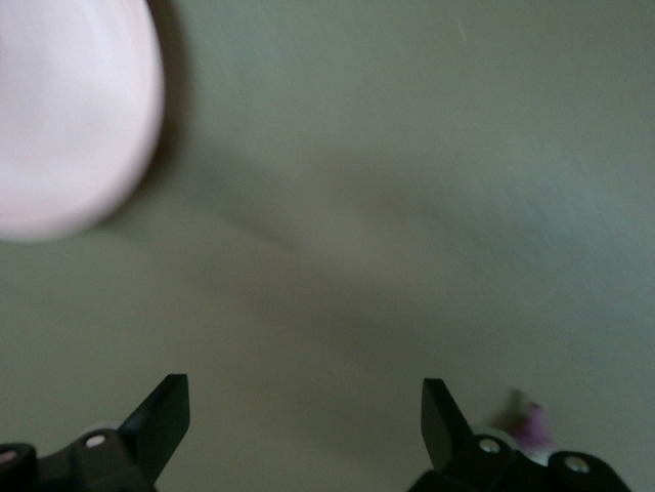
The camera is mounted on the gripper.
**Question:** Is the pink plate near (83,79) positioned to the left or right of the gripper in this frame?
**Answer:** left

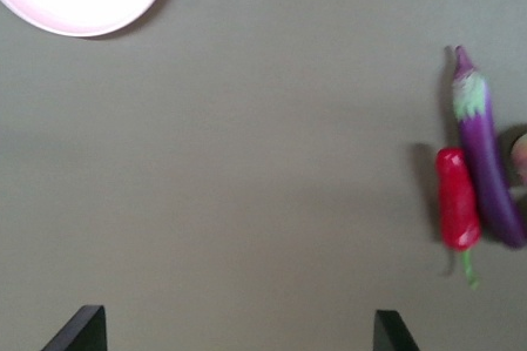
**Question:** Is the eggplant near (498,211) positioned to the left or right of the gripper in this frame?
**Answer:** right

